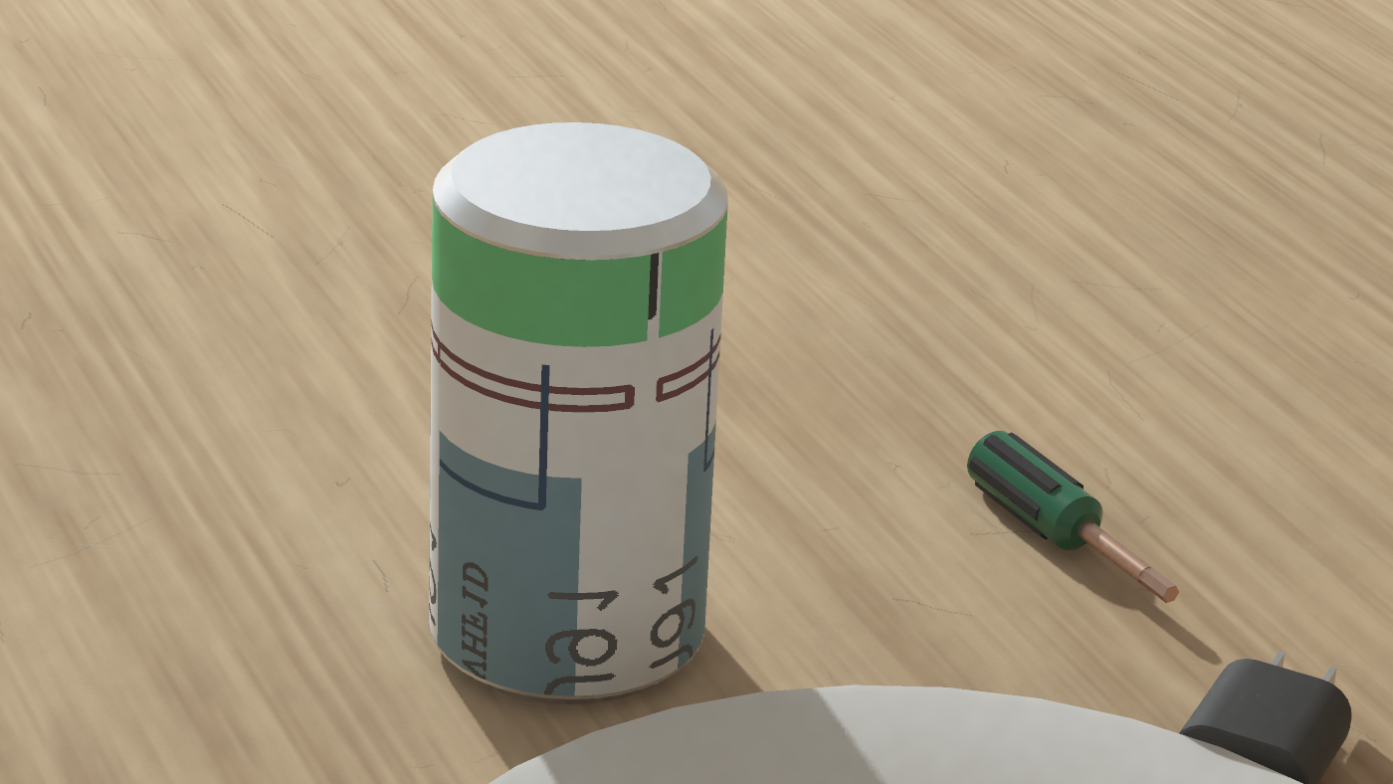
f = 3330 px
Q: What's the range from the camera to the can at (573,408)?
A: 0.733 m
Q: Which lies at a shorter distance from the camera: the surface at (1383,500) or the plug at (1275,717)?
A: the plug at (1275,717)
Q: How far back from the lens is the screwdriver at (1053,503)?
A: 0.840 m
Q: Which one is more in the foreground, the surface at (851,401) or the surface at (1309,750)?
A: the surface at (1309,750)
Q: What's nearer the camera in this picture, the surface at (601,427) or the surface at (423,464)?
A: the surface at (601,427)
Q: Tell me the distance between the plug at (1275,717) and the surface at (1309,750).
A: 0.011 m
